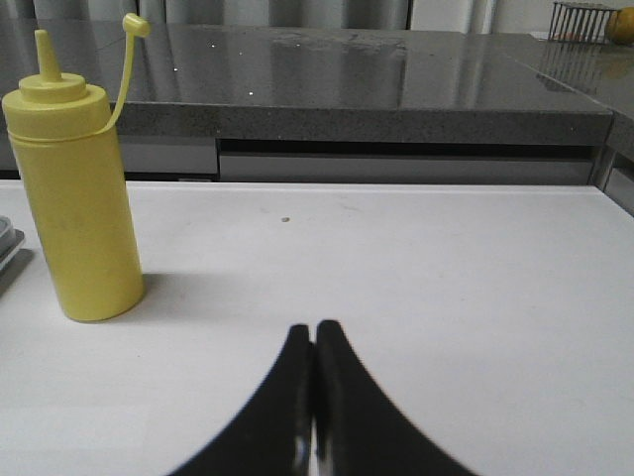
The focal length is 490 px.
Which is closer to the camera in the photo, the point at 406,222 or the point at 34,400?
the point at 34,400

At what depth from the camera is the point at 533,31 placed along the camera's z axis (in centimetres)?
111.7

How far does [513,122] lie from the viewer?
553 mm

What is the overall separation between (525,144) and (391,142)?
0.154 m

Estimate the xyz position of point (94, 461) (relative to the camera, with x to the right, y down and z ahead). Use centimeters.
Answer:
(-12.1, 12.9, 27.1)

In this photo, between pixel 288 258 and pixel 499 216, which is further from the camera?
pixel 499 216

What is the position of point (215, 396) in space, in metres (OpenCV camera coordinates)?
(-0.063, 0.108, 0.313)

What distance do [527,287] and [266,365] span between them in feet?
0.780

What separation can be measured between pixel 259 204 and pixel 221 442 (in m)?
0.481

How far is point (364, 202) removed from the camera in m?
0.556

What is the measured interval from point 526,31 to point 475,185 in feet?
2.336

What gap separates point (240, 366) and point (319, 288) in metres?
0.106

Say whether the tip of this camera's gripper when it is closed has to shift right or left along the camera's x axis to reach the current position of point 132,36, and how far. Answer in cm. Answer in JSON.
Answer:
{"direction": "left", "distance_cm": 10.1}

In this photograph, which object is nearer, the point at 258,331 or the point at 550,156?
the point at 258,331

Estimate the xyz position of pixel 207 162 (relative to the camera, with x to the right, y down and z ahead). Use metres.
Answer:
(-0.129, -0.078, 0.589)

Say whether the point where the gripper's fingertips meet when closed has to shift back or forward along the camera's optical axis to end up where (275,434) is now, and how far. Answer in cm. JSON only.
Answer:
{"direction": "back", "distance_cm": 4.6}

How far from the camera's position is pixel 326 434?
0.088m

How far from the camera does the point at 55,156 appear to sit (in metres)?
0.299

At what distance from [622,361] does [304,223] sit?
296 millimetres

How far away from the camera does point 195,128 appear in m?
0.548

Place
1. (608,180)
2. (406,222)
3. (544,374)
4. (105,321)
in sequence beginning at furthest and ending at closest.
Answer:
(608,180)
(406,222)
(105,321)
(544,374)

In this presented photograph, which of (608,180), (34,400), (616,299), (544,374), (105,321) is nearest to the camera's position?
(34,400)

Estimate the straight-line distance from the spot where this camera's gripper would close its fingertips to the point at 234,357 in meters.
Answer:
0.240

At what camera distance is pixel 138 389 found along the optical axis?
0.315m

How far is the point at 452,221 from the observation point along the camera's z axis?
0.522m

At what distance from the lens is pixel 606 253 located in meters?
0.475

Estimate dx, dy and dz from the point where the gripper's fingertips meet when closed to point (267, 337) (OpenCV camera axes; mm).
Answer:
(-37, 50, 244)
